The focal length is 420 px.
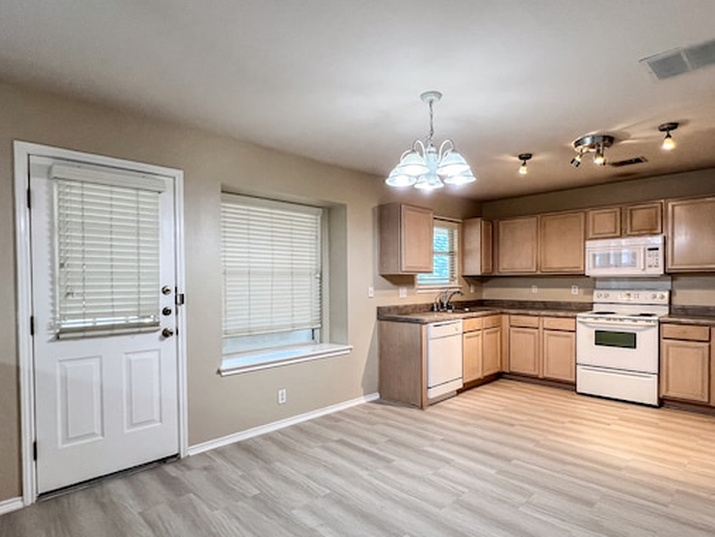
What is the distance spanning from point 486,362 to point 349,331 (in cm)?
192

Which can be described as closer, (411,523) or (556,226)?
(411,523)

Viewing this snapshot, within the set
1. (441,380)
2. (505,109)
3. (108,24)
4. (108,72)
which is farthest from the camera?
(441,380)

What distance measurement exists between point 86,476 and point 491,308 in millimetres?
4804

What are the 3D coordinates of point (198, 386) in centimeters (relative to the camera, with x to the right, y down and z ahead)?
(-124, 93, 333)

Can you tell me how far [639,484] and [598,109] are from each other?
2.50 metres

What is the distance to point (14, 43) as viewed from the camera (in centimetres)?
220

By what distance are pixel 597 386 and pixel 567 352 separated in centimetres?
49

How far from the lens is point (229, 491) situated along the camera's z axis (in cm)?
266

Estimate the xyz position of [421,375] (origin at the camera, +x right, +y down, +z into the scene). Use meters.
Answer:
(0.66, 1.09, 4.23)

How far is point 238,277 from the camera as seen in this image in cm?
394

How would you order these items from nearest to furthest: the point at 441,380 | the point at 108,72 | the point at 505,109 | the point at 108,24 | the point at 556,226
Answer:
1. the point at 108,24
2. the point at 108,72
3. the point at 505,109
4. the point at 441,380
5. the point at 556,226

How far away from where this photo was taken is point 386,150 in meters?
3.85

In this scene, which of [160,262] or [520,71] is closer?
[520,71]

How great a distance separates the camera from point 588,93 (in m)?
2.66

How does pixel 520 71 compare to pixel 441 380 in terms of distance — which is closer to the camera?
pixel 520 71

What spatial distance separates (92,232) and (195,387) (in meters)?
1.33

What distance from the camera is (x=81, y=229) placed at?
283cm

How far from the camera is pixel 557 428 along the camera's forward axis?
11.8 ft

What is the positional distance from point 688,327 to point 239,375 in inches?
169

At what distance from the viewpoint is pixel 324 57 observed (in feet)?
7.48

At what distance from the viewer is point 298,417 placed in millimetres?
3950

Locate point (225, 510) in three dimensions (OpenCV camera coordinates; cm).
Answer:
(-76, 140, 242)
